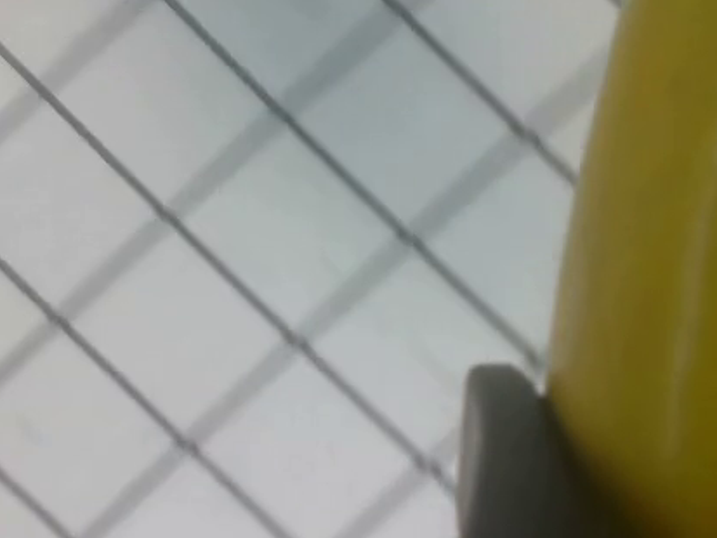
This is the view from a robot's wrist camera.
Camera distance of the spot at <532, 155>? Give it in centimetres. 26.7 centimetres.
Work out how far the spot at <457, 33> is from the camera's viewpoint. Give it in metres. 0.266 metres.
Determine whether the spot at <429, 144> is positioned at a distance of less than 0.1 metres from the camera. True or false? False.
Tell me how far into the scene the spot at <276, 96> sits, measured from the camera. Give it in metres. 0.265 metres.
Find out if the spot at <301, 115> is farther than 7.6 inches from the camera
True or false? True.
